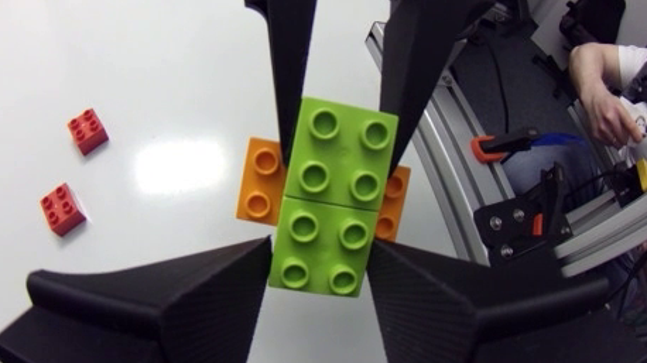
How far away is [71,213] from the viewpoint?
196 millimetres

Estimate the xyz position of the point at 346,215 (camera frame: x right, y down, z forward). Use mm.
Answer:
(7, 11, 100)

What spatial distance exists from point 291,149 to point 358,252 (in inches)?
1.58

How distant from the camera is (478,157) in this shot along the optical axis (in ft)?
1.012

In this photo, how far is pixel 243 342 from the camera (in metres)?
0.074

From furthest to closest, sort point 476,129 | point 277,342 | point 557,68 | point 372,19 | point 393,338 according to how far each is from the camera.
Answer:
point 557,68 > point 372,19 > point 476,129 > point 277,342 > point 393,338

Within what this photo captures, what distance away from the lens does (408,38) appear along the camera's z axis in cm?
10.0

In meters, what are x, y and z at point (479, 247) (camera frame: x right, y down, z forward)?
(0.142, 0.062, 0.264)

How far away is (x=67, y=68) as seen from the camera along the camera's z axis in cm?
27.0

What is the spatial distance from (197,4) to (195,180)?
274mm

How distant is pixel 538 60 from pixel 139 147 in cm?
300.2

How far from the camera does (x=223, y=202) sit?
260mm

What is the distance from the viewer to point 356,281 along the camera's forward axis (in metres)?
0.101

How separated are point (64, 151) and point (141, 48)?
0.156 meters

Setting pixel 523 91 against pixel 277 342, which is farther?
pixel 523 91

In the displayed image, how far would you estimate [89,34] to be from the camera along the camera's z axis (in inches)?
11.85

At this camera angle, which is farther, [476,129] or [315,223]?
[476,129]

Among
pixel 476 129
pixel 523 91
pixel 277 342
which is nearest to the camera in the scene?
pixel 277 342

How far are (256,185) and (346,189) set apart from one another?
35mm

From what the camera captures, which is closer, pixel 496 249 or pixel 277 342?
pixel 277 342

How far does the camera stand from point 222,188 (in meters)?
0.265

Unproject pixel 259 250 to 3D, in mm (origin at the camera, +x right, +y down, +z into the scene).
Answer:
(-19, 21, 95)

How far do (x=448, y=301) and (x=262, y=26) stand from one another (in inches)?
16.26
